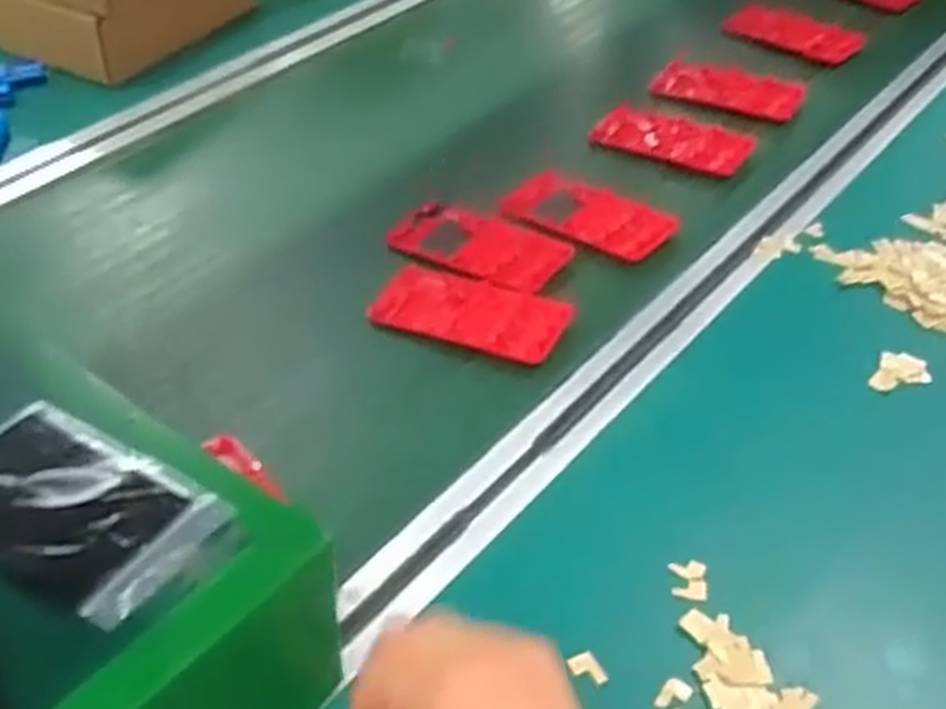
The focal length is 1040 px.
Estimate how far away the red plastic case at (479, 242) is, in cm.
72.2
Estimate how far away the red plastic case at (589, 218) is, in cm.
75.3
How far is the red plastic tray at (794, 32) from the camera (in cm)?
96.6
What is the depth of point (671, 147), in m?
0.831
